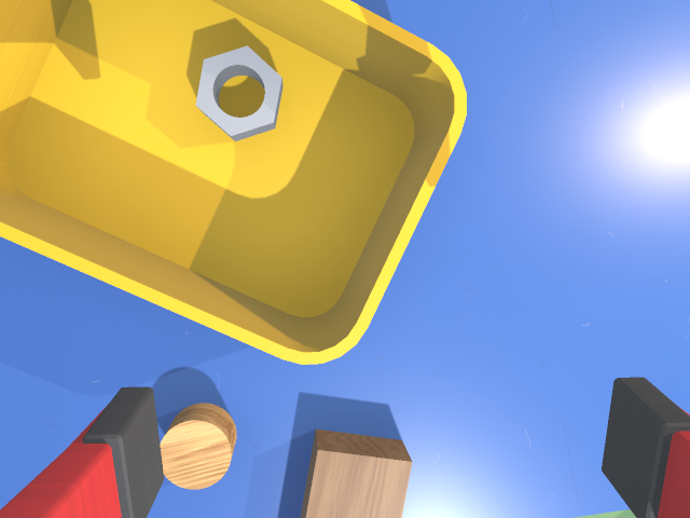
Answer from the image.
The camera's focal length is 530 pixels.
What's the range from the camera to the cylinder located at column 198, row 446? approximately 8.9 inches
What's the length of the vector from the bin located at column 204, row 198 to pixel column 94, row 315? approximately 2.9 inches
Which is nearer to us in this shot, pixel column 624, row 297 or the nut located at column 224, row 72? the nut located at column 224, row 72
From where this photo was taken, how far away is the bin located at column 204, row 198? approximately 9.3 inches
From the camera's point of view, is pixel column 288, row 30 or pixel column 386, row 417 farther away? pixel column 386, row 417
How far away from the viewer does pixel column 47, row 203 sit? approximately 9.0 inches
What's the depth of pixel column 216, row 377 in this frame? approximately 9.7 inches
